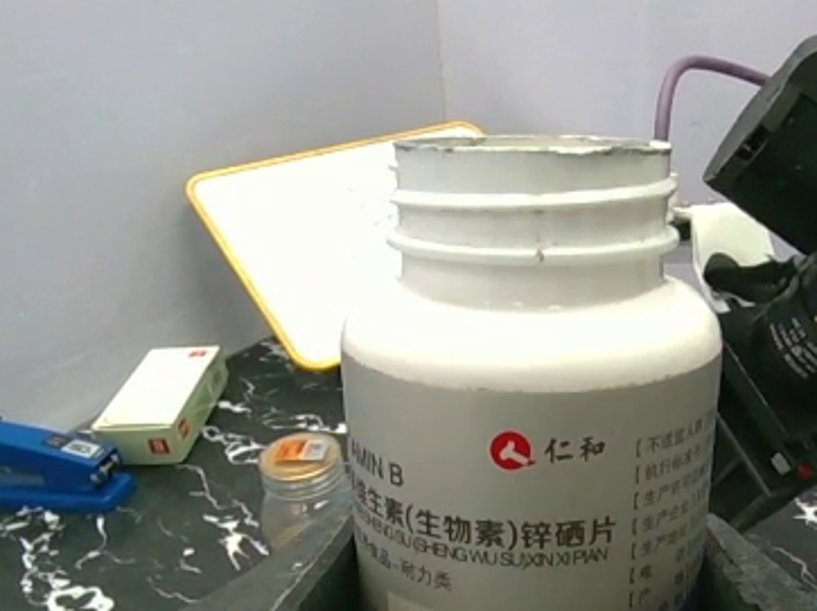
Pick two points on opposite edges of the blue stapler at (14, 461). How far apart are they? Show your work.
Actual size ≈ 5.3 cm
Edge pixels: (10, 506), (18, 425)
Size in the image = √((18 - 10)² + (506 - 425)²) = 81 px
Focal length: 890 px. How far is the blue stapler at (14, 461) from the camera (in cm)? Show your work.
Depth = focal length · actual size / size in the image = 890 · 5.3 / 81 = 58.2 cm
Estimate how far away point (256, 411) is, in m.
0.668
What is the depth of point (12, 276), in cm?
62.7
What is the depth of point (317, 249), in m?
0.724
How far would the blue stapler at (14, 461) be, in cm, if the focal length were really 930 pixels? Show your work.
Depth = focal length · actual size / size in the image = 930 · 5.3 / 81 = 60.9 cm
